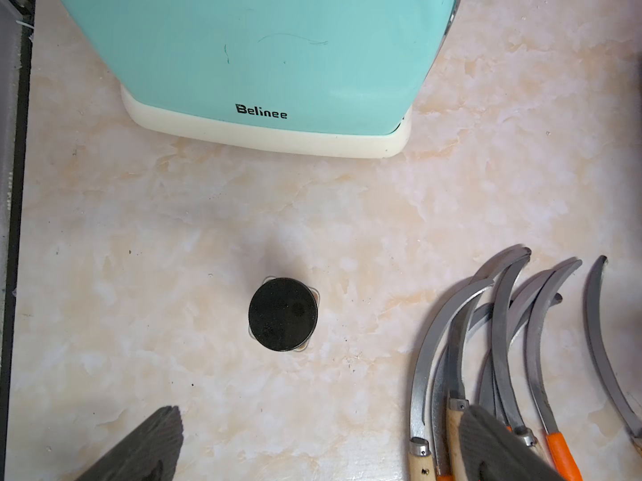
Prompt: How far must the arm move sideways so the gripper is aligned with the black lid at (284, 315)?
Response: 0.020 m to the left.

Prompt: How far is the black lid at (284, 315) in front of your fingers, counting only the gripper's forward direction?
Options: 0.178 m | 0.084 m
Response: 0.084 m

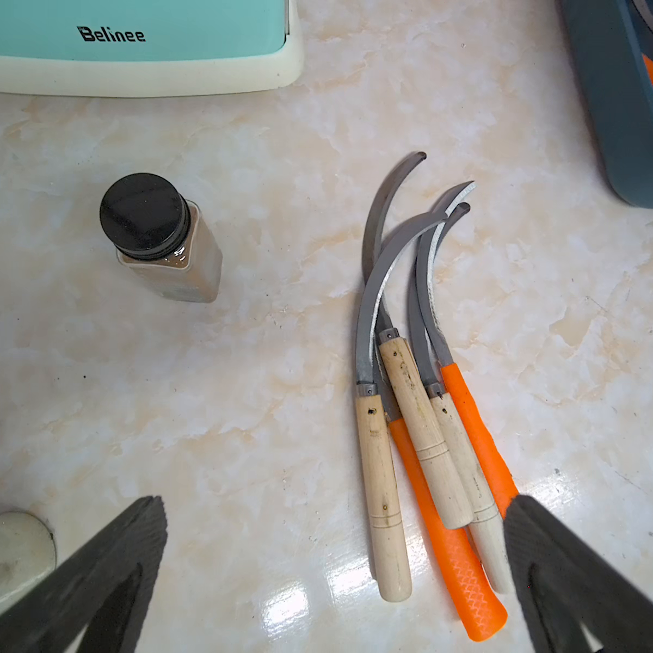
Prompt: How far must the arm move sideways so the gripper is aligned with the black cap at (160, 238)?
Options: 0.088 m to the left | 0.088 m to the right
Response: 0.088 m to the left

Prompt: How far is the black cap at (160, 238) in front of your fingers, counting only the gripper's forward direction?
Options: 0.123 m | 0.084 m
Response: 0.123 m

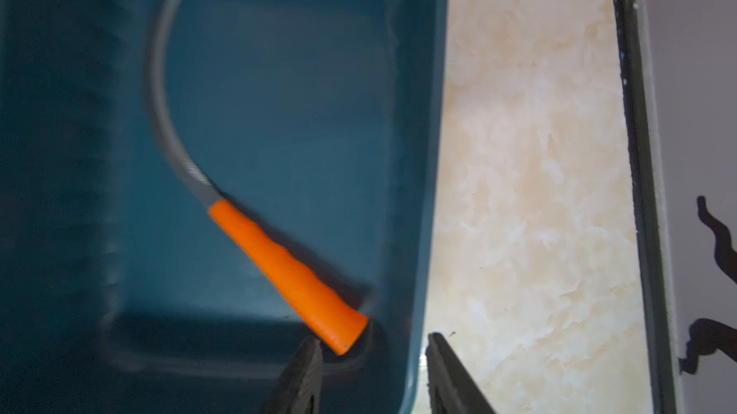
Prompt: How far must the arm move sideways so the gripper is aligned with the dark teal storage box at (287, 85)?
Options: 0.071 m to the left | 0.071 m to the right
Response: 0.071 m to the left

Prompt: How far is the dark teal storage box at (287, 85) in front of your fingers, counting only the gripper's forward direction?
Options: 0.080 m | 0.170 m | 0.361 m | 0.768 m
Response: 0.170 m

